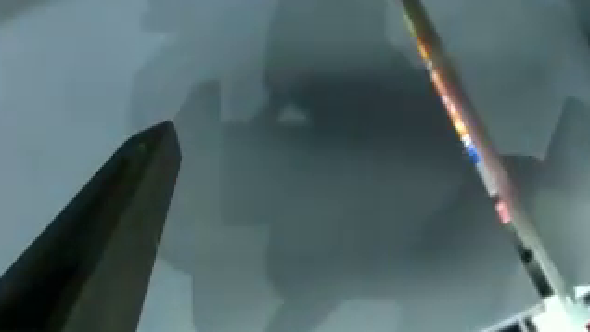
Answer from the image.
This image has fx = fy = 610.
depth of the grey shelf at (4, 34)
(Unit: m) No need to be exact. Number only. 0.18
Tell me the distance between the grey shelf at (4, 34) and the spot at pixel (527, 95). (Unit: m) No need to be exact. Number only. 0.15
In this image, which is closer: the spot at pixel (527, 95) or the spot at pixel (140, 190)? spot at pixel (140, 190)
